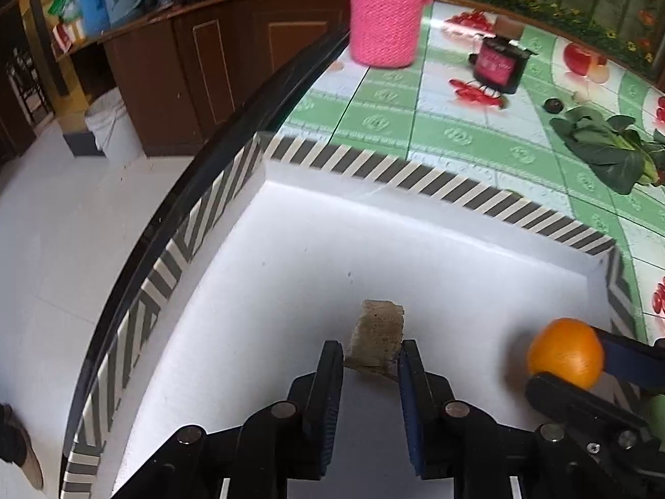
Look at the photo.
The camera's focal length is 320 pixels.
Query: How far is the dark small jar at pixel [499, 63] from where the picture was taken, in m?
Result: roughly 0.270m
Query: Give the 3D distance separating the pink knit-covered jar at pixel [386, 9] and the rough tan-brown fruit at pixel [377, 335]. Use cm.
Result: roughly 30.3cm
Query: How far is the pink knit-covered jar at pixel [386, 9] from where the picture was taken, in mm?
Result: roughly 233mm
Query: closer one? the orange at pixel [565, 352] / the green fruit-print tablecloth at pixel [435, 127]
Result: the orange
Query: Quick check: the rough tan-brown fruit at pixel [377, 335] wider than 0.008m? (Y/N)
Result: Y
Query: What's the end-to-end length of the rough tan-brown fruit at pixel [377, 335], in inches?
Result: roughly 1.1in
